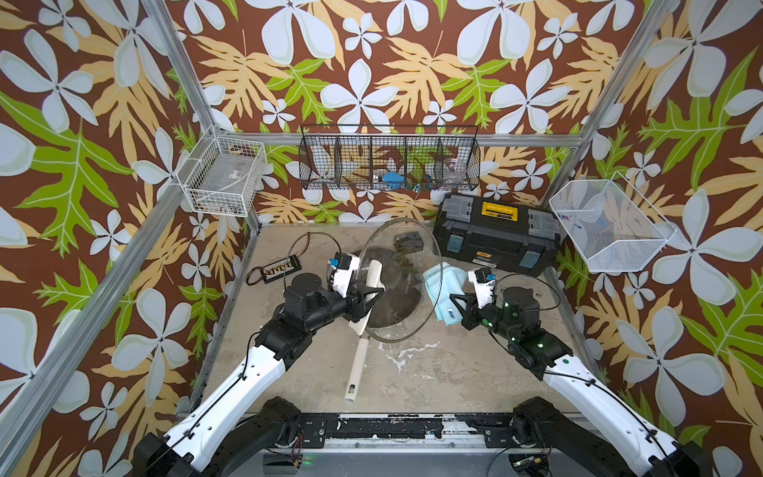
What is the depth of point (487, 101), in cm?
87.6
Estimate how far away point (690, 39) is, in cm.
63.3
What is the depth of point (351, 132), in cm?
94.7
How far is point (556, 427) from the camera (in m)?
0.60
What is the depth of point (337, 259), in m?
0.61
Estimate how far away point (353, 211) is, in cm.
121.9
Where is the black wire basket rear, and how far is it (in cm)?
(359, 156), 100.3 cm
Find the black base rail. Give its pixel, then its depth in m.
(496, 429), 0.755 m
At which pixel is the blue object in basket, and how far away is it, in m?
(394, 180), 0.964 m
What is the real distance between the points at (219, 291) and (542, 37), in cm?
122.2
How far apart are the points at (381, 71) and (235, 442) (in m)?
0.93
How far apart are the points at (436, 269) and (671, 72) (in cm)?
71.1
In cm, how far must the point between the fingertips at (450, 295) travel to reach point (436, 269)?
7.8
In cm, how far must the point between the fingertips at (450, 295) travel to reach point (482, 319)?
12.0
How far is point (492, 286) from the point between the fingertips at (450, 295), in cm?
13.5
